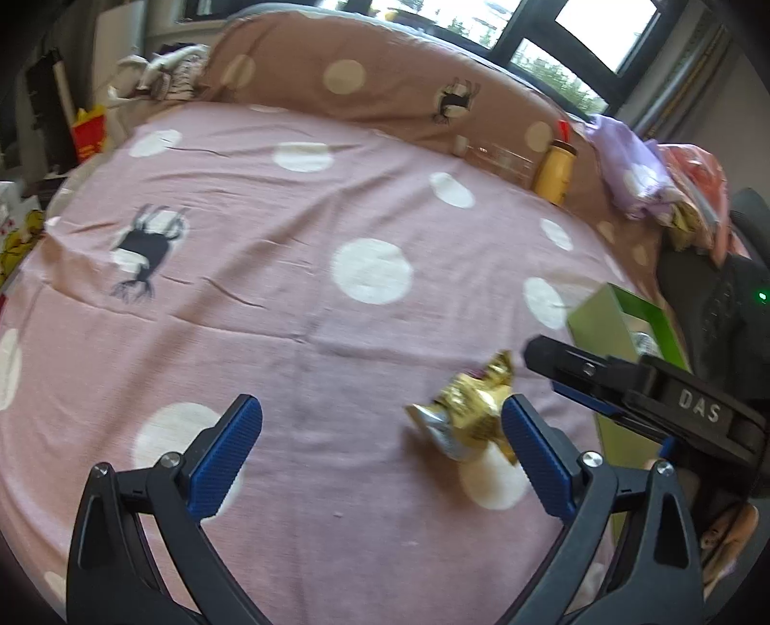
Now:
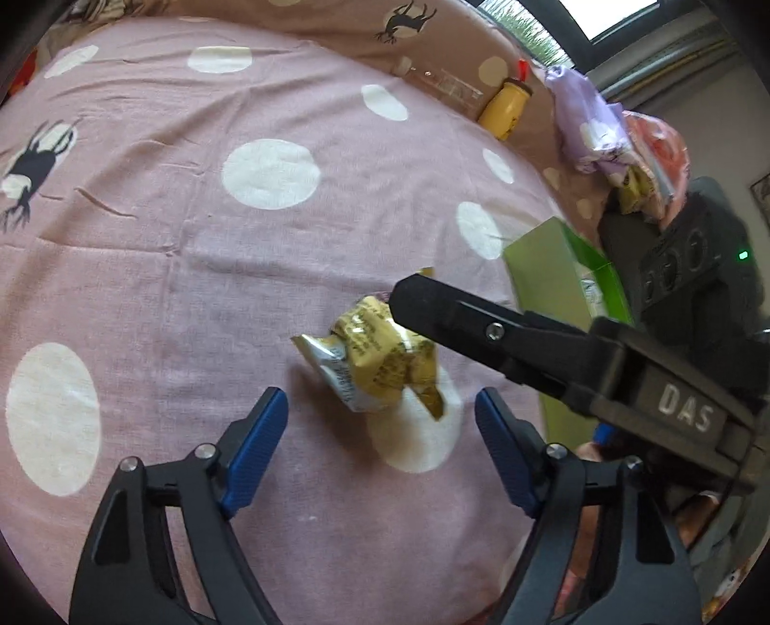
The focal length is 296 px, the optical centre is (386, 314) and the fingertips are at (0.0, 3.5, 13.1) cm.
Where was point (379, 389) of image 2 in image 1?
[474, 442]
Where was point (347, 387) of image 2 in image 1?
[449, 443]
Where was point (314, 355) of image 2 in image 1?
[424, 419]
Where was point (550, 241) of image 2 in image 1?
[604, 305]
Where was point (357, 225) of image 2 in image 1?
[446, 313]
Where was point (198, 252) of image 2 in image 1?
[324, 340]
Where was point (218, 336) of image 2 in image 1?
[344, 406]
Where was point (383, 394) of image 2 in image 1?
[476, 446]
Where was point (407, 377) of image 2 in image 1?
[493, 432]
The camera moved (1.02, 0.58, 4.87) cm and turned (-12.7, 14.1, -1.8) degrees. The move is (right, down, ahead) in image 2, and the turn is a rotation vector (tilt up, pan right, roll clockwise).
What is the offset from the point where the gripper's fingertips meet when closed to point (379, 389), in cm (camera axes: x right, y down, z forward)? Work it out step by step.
In image 1: (474, 442)
Lens distortion: too large to triangulate
Depth ≈ 11.6 cm
Right of the camera = (x - centre x) × depth / focal length = (379 - 386) × 11.6 / 296 = -0.3 cm
Down from the camera = (y - centre y) × depth / focal length = (389 - 314) × 11.6 / 296 = 2.9 cm
Offset = (right, down, depth) - fingertips = (-0.3, 2.9, 11.6) - (0.0, 3.5, 13.1) = (-0.3, -0.6, -1.5) cm
Is that point where the fingertips would close? yes
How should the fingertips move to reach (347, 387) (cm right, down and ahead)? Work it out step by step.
In image 1: (449, 443)
Lens distortion: too large to triangulate
Depth ≈ 12.0 cm
Right of the camera = (x - centre x) × depth / focal length = (347 - 386) × 12.0 / 296 = -1.6 cm
Down from the camera = (y - centre y) × depth / focal length = (387 - 314) × 12.0 / 296 = 3.0 cm
Offset = (right, down, depth) - fingertips = (-1.6, 3.0, 12.0) - (0.0, 3.5, 13.1) = (-1.6, -0.5, -1.1) cm
Is that point where the fingertips would close? yes
